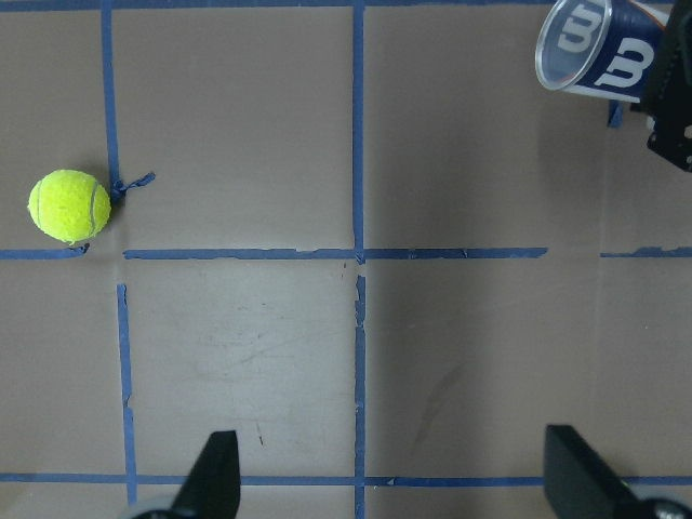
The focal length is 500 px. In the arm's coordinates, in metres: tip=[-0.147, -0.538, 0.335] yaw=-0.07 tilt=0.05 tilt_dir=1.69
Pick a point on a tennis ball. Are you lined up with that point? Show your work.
Tennis ball: pixel (68, 208)
Going straight down, the gripper lands at: (367, 295)
Error right in the image ~ -0.262 m
Error up in the image ~ 0.093 m
Image right, in the arm's axes = (cos(yaw), sin(yaw)) = (cos(-0.07), sin(-0.07)) = (0.998, -0.070)
Image up, in the arm's axes = (-sin(yaw), cos(yaw)) = (0.070, 0.998)
Move = error right * image right + error up * image up = -0.262 * (0.998, -0.070) + 0.093 * (0.070, 0.998) = (-0.255, 0.111) m
New position = tip + move = (-0.147, -0.538) + (-0.255, 0.111) = (-0.402, -0.427) m
Distance to move = sqrt((-0.255)**2 + 0.111**2) = 0.278 m
Lined up (within 0.02 m)? 0.278 >= 0.02, so no
